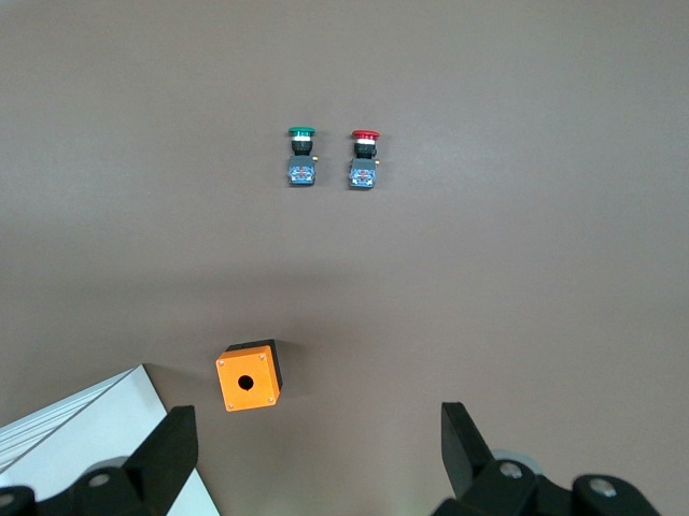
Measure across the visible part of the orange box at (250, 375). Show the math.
Physical span ≈ 8.4 cm
Endpoints: (220, 381), (279, 370)
Span in pixels = √((279 - 220)² + (381 - 370)²) = 60 px
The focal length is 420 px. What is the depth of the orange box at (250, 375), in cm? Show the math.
Distance from the camera = focal length · physical span / span in pixels = 420 · 8.4 / 60 = 58.8 cm
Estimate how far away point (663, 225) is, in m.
0.61
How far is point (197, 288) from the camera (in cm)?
63.4
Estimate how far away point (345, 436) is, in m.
0.66
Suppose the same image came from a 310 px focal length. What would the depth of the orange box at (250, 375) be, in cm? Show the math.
Distance from the camera = focal length · physical span / span in pixels = 310 · 8.4 / 60 = 43.4 cm
